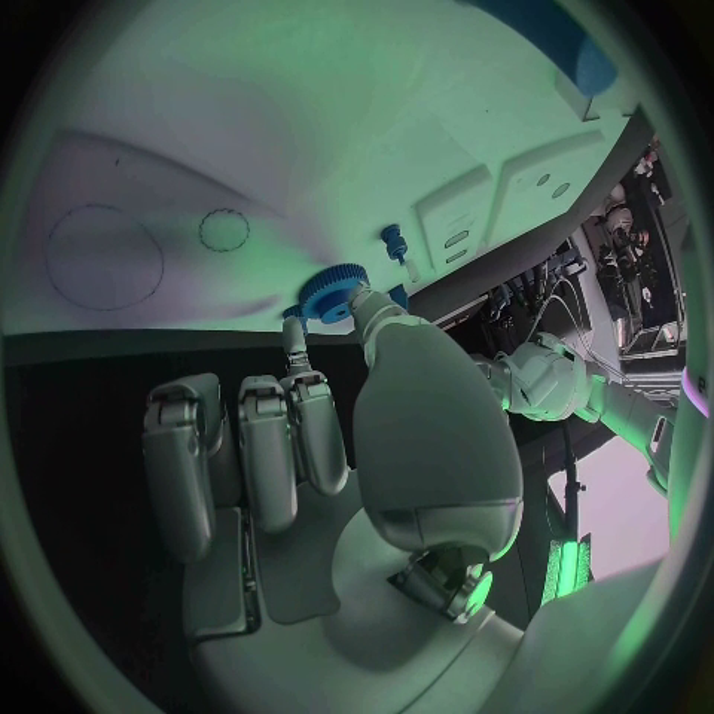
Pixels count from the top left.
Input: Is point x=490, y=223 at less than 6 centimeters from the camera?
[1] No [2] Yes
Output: [1]
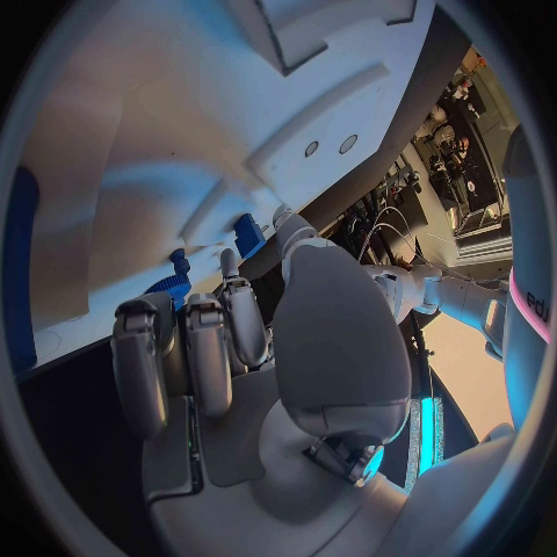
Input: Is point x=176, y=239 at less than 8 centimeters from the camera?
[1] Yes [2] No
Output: [2]
